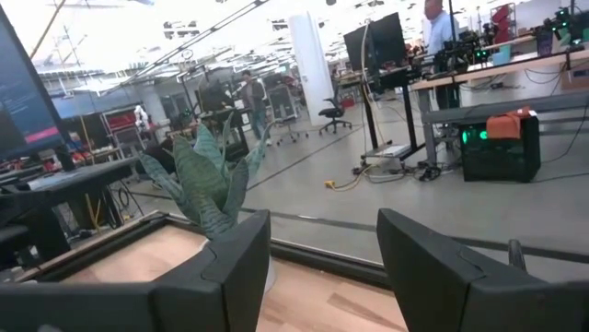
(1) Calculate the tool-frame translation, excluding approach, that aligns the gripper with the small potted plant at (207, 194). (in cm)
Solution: It's 11.9 centimetres to the left and 10.3 centimetres down in the gripper's frame.
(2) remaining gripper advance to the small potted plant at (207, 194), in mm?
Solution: I'd say 237 millimetres.
